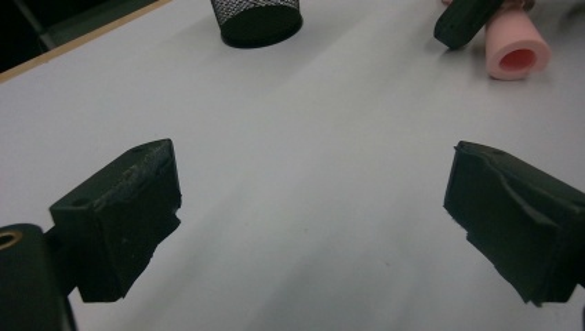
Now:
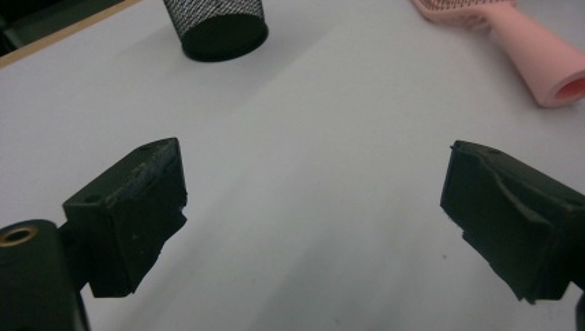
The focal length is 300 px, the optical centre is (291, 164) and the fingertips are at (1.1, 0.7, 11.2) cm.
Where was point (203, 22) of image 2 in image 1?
[241, 12]
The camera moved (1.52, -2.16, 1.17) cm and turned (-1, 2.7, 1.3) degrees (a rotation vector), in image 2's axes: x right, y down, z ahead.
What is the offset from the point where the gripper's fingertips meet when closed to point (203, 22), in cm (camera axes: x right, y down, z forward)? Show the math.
Match in image 1: (241, 12)
Lens distortion: small
Corrected for the turn = (241, 12) rotated by (1, -2.7, -1.3) degrees = (222, 5)
Disparity in x = 222 - 203 = 19 px
Pixels from centre = 222 - 291 = -69 px
Depth = (focal length · move right - pixels from centre · move ahead) / disparity = (300 · 1.52 - (-69) · 1.17) / 19 = (456 - (-80.73)) / 19 = 536.73 / 19 = 28.2 cm
Right of the camera = (x - centre x) · depth / focal length = (203 - 291) · 28.2 / 300 = -8.3 cm
Down from the camera = (y - centre y) · depth / focal length = (22 - 164) · 28.2 / 300 = -13.3 cm
Offset = (right, down, depth) - fingertips = (-8.3, -13.3, 28.2) - (1.1, 0.7, 11.2) = (-9.4, -14.0, 17.0) cm
Would the fingertips close on that exact spot? no
